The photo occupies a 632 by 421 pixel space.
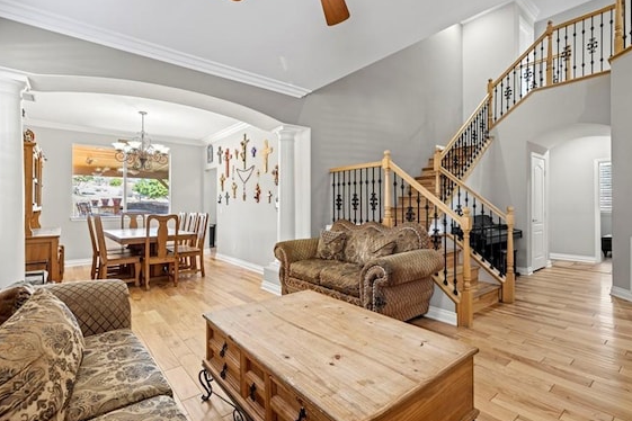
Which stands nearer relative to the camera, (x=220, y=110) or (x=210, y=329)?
(x=210, y=329)

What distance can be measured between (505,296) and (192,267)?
15.0ft

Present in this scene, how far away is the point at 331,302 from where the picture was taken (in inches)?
86.2

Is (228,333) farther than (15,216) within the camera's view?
No

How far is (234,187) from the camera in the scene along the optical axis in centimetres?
653

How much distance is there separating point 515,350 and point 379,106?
4016 millimetres

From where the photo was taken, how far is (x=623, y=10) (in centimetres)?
408

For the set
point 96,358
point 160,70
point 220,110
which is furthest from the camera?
point 220,110

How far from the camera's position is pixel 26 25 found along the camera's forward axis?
273 centimetres

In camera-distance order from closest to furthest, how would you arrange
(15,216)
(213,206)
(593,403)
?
(593,403) < (15,216) < (213,206)

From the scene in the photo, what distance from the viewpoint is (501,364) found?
2.31 metres

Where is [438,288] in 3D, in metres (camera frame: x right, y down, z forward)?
(1.24, 0.79, 3.26)

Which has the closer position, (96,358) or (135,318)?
(96,358)

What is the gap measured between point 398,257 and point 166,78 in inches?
112

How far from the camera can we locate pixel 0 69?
2618 mm

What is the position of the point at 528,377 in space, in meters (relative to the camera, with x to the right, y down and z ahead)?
(1.42, 1.11, 2.12)

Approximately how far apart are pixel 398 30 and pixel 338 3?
3.31 feet

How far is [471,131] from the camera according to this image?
597cm

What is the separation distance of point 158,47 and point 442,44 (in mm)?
5694

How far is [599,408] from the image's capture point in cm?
178

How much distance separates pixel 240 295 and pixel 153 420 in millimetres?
3147

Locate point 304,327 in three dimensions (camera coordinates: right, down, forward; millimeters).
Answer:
(-57, 619, 1745)

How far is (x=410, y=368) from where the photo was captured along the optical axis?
4.26 feet
